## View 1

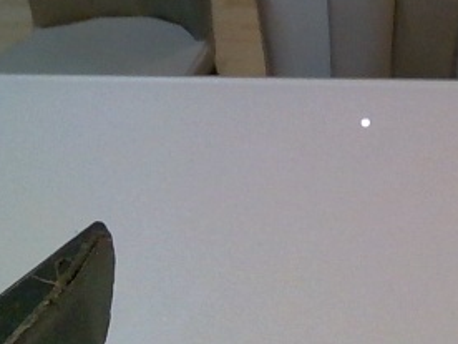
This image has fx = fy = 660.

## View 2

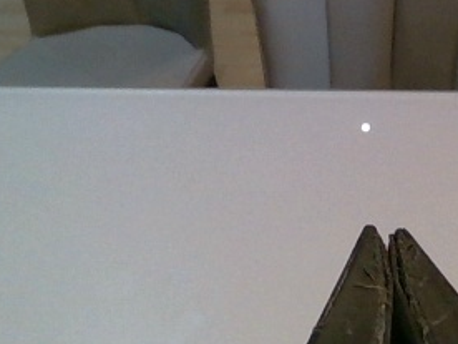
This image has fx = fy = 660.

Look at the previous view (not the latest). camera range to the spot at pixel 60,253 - 9.7 cm
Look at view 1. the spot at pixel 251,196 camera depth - 66.3 cm
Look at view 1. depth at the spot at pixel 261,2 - 101.3 cm
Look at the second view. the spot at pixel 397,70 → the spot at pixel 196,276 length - 60.5 cm
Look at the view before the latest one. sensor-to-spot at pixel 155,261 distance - 60.7 cm
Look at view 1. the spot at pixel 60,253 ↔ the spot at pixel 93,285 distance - 0.6 cm
